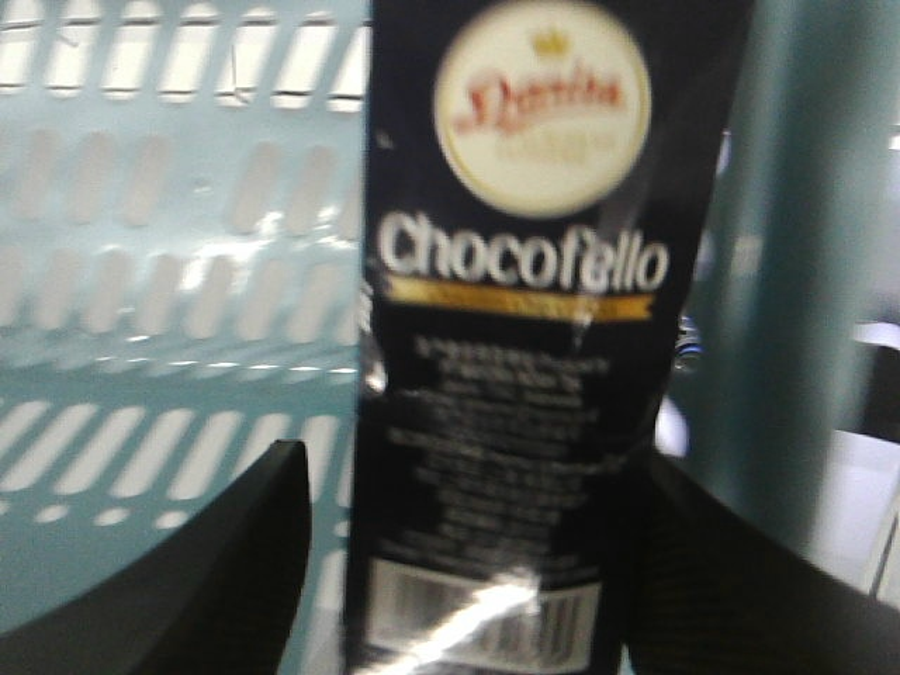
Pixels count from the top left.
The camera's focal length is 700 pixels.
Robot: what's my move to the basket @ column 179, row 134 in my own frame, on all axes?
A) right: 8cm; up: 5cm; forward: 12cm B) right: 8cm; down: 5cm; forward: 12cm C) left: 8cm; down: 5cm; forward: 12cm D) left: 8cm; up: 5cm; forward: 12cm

D)

